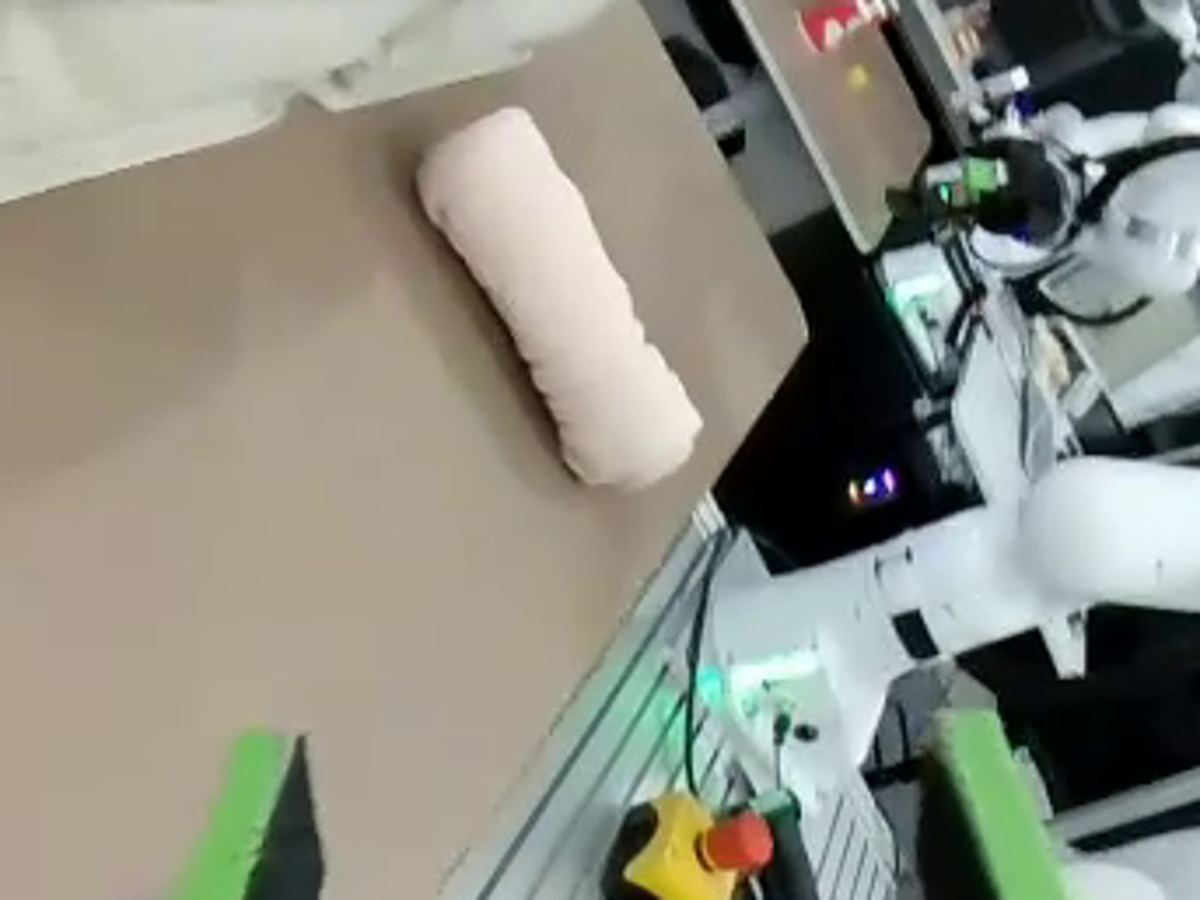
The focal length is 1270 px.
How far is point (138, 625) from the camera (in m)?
0.417
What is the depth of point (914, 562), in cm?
102.0
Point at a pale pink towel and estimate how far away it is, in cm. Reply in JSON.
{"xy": [502, 197], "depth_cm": 64.9}
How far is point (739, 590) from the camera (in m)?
1.143
